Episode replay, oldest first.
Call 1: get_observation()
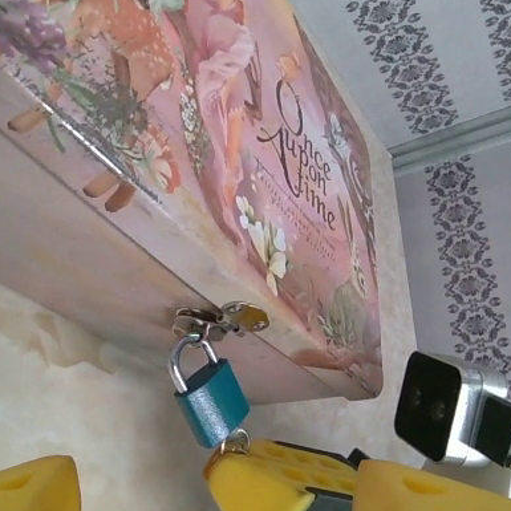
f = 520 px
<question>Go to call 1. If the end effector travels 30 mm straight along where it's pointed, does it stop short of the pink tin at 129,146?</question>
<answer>Yes.</answer>
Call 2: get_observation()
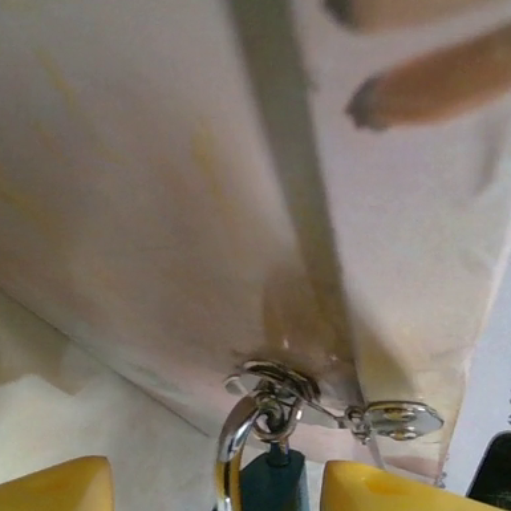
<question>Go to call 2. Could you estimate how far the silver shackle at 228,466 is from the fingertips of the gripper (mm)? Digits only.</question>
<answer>9</answer>
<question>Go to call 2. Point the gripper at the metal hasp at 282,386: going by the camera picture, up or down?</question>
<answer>up</answer>
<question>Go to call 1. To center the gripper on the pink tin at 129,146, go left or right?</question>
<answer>left</answer>
